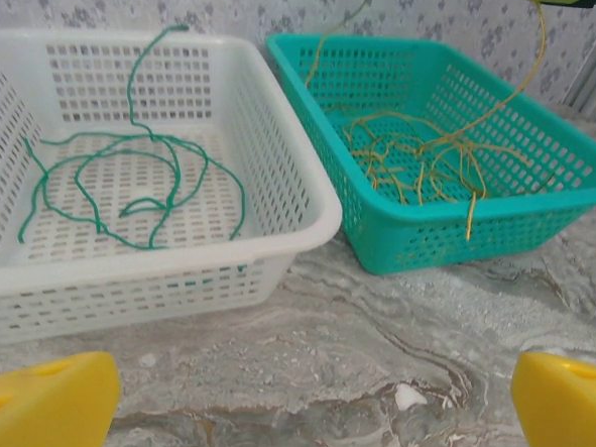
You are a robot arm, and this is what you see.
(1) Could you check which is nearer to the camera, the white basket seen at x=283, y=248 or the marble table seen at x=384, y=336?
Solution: the white basket
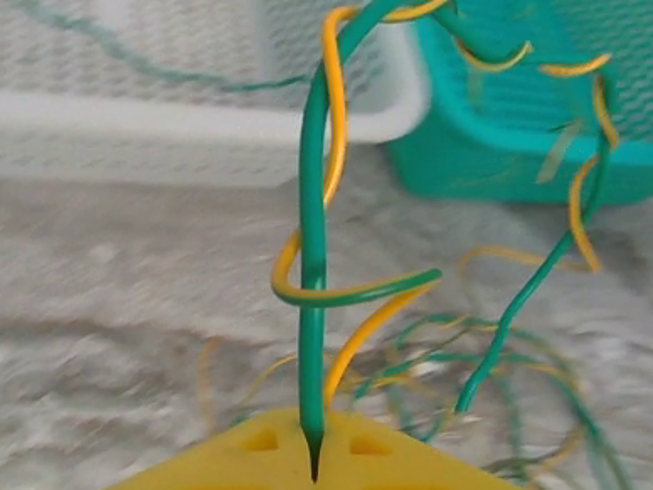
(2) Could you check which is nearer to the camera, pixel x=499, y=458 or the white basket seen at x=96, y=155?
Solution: the white basket seen at x=96, y=155
